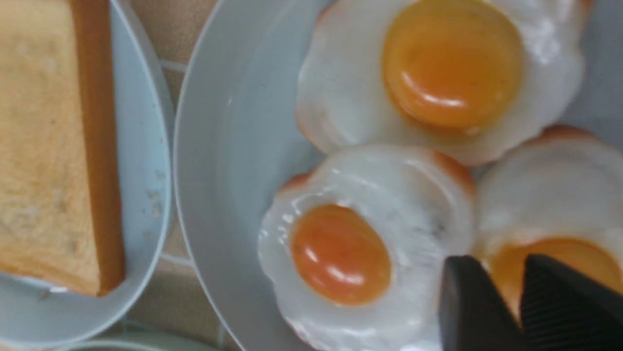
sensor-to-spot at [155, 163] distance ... 7 inches.
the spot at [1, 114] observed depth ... 7 inches.
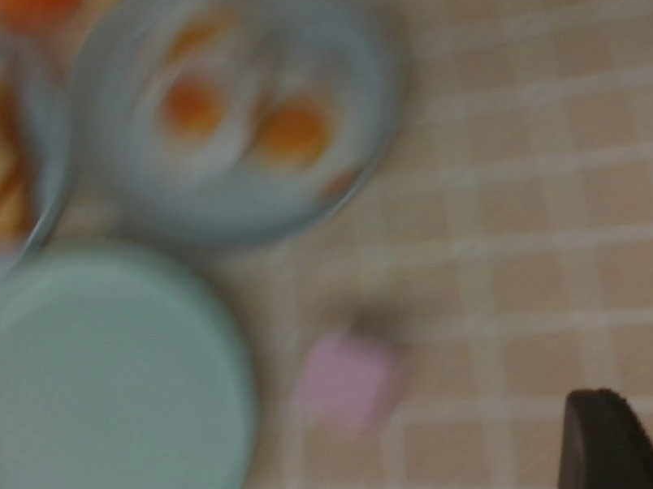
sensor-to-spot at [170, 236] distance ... 15 inches.
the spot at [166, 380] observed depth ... 15 inches.
